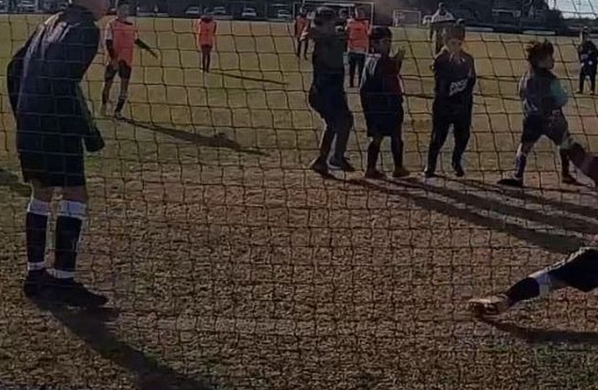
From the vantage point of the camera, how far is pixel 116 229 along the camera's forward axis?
8.81 metres

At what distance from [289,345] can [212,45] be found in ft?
14.8

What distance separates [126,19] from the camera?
14.5 metres

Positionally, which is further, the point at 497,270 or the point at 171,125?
the point at 171,125

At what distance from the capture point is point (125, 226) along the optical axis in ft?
29.4

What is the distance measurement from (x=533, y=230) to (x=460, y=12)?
2.95 metres

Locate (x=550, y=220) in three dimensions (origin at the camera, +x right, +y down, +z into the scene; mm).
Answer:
(2253, 225, 9810)

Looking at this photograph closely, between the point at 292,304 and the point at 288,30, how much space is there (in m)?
2.39

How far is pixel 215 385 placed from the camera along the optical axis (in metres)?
5.36

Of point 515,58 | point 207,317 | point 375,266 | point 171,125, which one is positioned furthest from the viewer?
point 171,125

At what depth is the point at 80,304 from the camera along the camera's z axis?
6.49m

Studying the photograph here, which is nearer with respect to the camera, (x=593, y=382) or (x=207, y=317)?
(x=593, y=382)

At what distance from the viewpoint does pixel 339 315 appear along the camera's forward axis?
6.57 m

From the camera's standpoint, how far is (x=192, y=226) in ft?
29.6

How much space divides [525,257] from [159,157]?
5.74m

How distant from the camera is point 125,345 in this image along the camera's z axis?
19.3 ft

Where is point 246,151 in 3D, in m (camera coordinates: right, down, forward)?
(-0.63, -0.53, 13.31)

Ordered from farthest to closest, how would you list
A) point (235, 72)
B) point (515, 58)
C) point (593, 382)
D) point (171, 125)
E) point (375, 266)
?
point (171, 125)
point (235, 72)
point (515, 58)
point (375, 266)
point (593, 382)

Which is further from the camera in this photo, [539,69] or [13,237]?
[539,69]

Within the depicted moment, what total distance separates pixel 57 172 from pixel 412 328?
86.8 inches

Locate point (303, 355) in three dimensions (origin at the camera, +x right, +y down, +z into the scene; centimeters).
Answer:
(2, 84, 581)

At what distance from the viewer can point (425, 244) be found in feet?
28.6

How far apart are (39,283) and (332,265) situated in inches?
83.5
